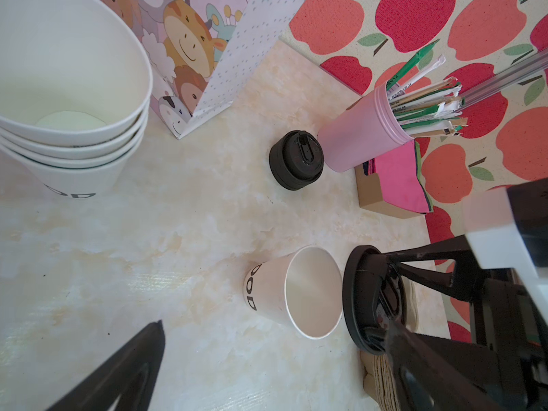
What is the distance between the spot at (270, 33) and the spot at (263, 327), measured point to point? I need it in m.
Answer:
0.334 m
What's the depth of the spot at (270, 33) in this frame? I need it in m.
Answer:
0.237 m
What's the range from the camera to the spot at (90, 122)? I need it in m.
Answer:
0.206 m
How far is the spot at (30, 337) from me, looking through this camera? I need it in m.
Answer:
0.195 m
I wonder if the spot at (297, 89) is further away from the camera than the spot at (263, 327). Return a boolean.
Answer:
true
How far away does the spot at (106, 146) sit from the point where this was shot? I need it in m.
Answer:
0.136 m
Measure how far the spot at (37, 325) and the spot at (90, 122) are from each other. I need it in m.
Answer:
0.170 m
please estimate depth for the spot at (37, 325)
I need it in m.
Answer:
0.198 m
